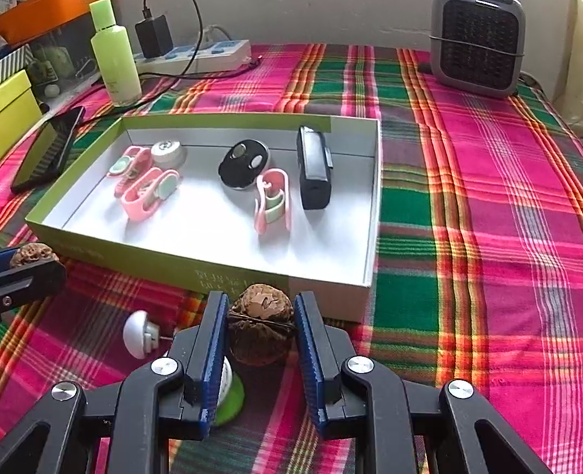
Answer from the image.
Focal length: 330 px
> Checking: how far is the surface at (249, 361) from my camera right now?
11.0 centimeters
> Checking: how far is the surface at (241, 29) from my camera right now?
54.9 centimeters
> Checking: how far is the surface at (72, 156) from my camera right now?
31.2 centimeters
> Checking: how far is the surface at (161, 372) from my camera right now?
7.4 centimeters
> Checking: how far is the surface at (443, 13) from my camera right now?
28.6 centimeters
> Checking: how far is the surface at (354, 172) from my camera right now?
24.8 centimeters
